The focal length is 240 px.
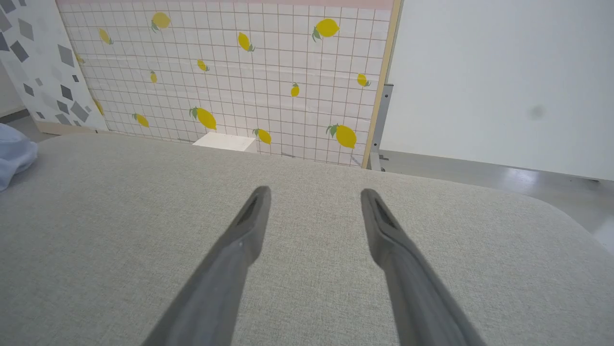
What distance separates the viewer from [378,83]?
0.79 metres

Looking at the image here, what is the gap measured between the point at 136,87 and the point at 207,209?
0.99m

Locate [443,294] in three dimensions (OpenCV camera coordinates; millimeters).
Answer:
(35, 32, 60)

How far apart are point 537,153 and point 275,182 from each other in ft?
3.92

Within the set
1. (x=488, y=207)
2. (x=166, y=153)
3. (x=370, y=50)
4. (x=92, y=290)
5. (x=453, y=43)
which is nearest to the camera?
(x=92, y=290)

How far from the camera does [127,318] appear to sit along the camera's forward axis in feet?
0.65

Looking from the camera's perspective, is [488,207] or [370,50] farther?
[370,50]

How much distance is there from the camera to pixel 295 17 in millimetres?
739

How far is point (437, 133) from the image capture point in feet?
3.34

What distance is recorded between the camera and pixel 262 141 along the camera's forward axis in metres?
1.01

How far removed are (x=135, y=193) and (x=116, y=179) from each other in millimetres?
61

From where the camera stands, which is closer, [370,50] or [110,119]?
[370,50]

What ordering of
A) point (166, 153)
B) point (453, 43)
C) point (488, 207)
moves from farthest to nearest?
point (453, 43) > point (166, 153) > point (488, 207)

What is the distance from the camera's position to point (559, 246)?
30.1 centimetres

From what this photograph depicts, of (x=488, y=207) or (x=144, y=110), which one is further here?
(x=144, y=110)

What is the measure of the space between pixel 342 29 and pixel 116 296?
0.81m

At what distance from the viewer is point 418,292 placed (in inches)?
2.44

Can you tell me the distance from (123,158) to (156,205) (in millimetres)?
177

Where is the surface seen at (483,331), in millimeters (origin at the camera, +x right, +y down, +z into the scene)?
(155, 140, 203)

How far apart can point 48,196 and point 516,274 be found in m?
0.61

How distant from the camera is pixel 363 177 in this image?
41.2 centimetres

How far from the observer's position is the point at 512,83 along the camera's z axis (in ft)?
2.83

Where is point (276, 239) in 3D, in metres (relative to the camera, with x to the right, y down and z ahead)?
(-0.036, 0.078, 0.275)
